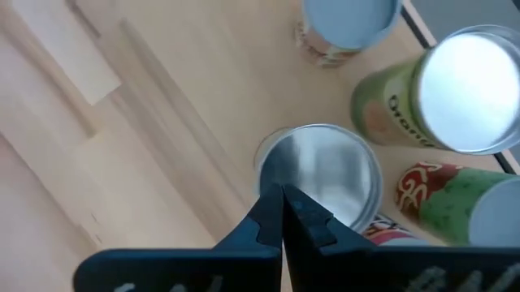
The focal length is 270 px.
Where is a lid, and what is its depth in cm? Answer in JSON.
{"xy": [320, 158], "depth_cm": 13.6}
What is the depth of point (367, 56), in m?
0.234
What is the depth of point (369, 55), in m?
0.234
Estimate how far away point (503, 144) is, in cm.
14.0
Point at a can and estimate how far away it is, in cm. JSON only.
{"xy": [426, 105], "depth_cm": 13.8}
